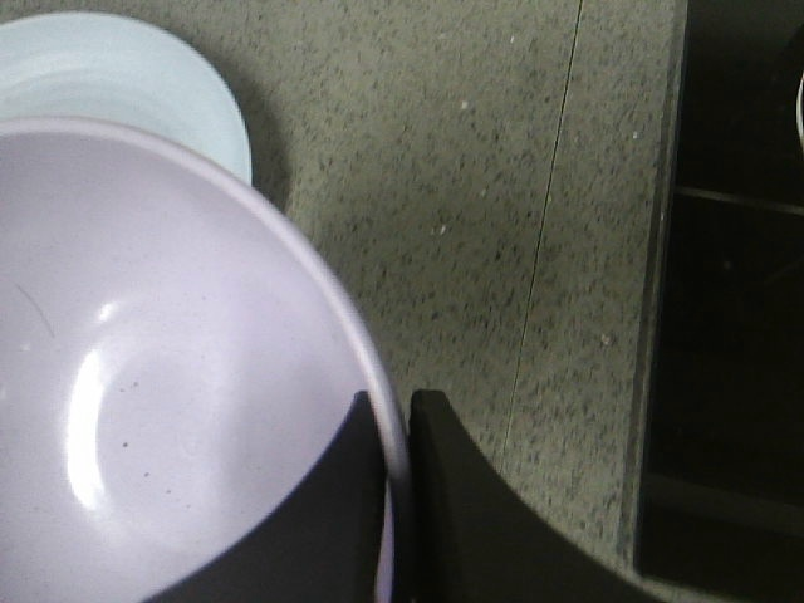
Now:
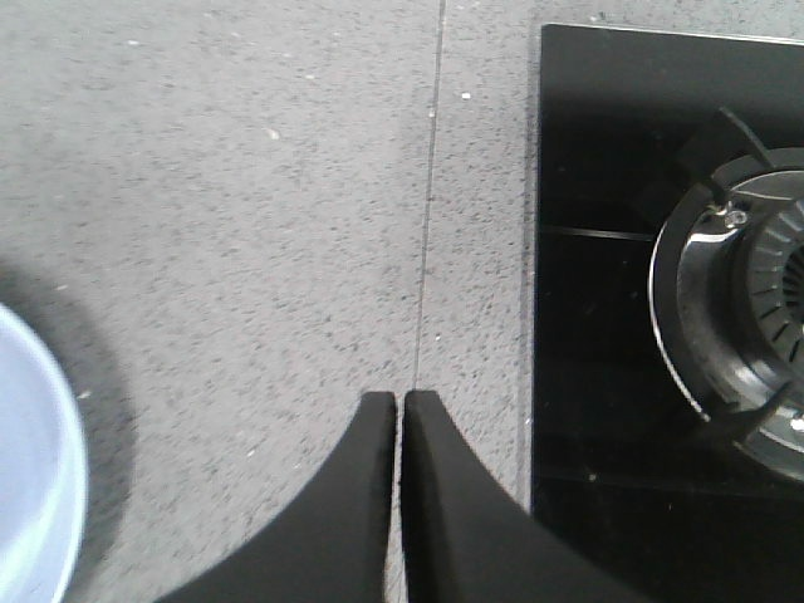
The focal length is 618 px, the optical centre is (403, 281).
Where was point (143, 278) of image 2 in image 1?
[309, 64]
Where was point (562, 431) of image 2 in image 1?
[700, 221]
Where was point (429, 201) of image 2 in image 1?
[578, 21]
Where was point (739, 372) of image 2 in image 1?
out of view
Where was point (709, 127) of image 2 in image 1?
out of view
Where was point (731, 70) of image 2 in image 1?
out of view
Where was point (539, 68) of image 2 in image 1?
out of view
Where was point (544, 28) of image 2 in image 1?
out of view
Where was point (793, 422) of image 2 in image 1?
out of view
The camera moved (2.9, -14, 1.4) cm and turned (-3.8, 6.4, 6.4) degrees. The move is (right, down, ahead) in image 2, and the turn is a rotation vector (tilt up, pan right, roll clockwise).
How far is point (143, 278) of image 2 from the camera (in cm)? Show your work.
Same point in image 1: (309, 64)
Lens distortion: small
With the camera's turn undone = (309, 64) rotated by (3.8, -6.4, -6.4) degrees = (206, 27)
Parallax in y = 27 − 278 = -251 px
Pixels from centre = 27 − 281 = -254 px
Depth = (focal length × move down − pixels from centre × move ahead) ÷ parallax = (618 × (-14) − (-254) × 1.4) ÷ (-251) = (-8652 − (-355.6)) ÷ (-251) = -8296.4 ÷ (-251) = 33.1 cm
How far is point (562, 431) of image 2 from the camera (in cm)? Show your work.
Same point in image 1: (700, 221)
Lens distortion: small
With the camera's turn undone = (700, 221) rotated by (3.8, -6.4, -6.4) degrees = (611, 155)
Parallax in y = 155 − 431 = -276 px
Pixels from centre = 155 − 281 = -126 px
Depth = (focal length × move down − pixels from centre × move ahead) ÷ parallax = (618 × (-14) − (-126) × 1.4) ÷ (-276) = (-8652 − (-176.4)) ÷ (-276) = -8475.6 ÷ (-276) = 30.7 cm
